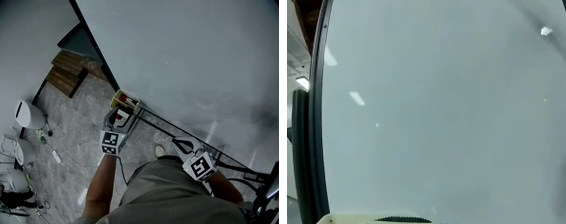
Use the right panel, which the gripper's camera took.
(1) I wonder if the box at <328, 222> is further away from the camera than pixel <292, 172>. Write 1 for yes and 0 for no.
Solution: 0
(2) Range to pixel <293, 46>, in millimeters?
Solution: 1638 mm
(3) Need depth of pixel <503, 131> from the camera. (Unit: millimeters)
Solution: 219 mm
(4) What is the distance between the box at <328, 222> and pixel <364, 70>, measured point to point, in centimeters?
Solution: 21.1 cm
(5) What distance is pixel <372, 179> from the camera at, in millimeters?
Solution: 156 mm
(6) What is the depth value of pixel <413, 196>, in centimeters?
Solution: 16.2 cm
